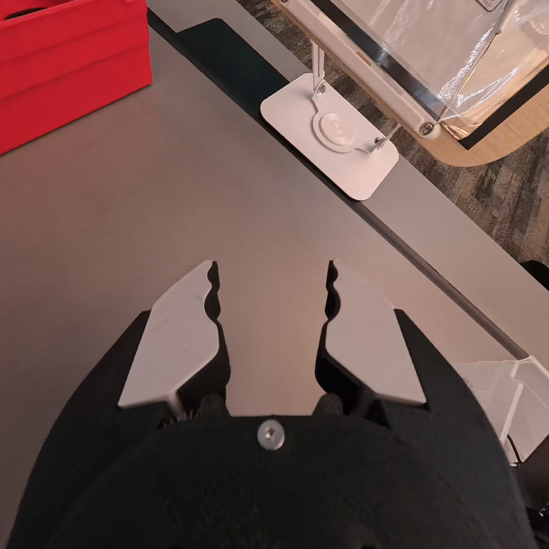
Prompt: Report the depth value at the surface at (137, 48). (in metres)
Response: It's roughly 0.265 metres from the lens.

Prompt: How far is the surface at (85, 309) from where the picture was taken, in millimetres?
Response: Looks like 227 millimetres.

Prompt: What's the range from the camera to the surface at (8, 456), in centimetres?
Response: Approximately 18.6 centimetres.

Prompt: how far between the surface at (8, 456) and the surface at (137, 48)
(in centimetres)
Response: It comes to 41.9 centimetres.

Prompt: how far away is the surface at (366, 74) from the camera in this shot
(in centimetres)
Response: The surface at (366, 74) sits about 22.7 centimetres away.

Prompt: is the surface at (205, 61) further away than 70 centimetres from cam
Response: No.

